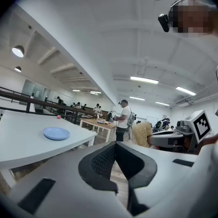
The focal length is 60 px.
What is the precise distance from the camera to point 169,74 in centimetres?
221.6

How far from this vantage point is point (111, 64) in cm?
295.5

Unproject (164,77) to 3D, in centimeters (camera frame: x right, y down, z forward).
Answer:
(294.6, -172.5, 251.6)

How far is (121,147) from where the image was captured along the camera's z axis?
0.286ft

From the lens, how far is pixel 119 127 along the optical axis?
1.863 meters

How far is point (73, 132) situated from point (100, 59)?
9.061ft

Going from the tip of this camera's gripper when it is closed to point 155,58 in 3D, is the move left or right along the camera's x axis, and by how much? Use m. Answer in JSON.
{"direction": "right", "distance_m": 1.854}

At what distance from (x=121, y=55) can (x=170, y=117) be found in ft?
21.423

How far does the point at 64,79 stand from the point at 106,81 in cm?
463.7

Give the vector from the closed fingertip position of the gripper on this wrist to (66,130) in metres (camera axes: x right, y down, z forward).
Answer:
(-0.460, 0.171, 0.486)

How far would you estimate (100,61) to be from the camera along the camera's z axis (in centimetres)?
230.0

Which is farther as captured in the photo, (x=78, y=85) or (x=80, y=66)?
(x=78, y=85)

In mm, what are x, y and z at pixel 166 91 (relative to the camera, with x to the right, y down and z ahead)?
(3862, -1251, 3312)

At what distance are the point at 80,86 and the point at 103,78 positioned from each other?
4.039m

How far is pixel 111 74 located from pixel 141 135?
13.163 feet

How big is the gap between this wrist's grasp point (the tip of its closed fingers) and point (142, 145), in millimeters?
111

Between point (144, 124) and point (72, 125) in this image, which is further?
point (72, 125)

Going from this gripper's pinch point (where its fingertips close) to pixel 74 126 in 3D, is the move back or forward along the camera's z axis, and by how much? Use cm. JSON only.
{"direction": "forward", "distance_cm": 82.3}

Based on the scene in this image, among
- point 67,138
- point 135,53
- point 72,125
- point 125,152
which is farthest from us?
point 135,53

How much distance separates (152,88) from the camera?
3691 millimetres

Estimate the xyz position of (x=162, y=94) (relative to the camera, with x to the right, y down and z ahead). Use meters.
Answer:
(4.014, -1.105, 3.898)

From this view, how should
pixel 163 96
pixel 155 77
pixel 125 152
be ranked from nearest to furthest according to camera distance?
pixel 125 152
pixel 155 77
pixel 163 96

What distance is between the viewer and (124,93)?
549.7 cm

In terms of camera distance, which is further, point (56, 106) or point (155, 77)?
point (155, 77)

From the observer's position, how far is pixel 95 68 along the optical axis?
212.9cm

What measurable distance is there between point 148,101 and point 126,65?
4.026 metres

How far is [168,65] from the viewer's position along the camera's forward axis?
1824mm
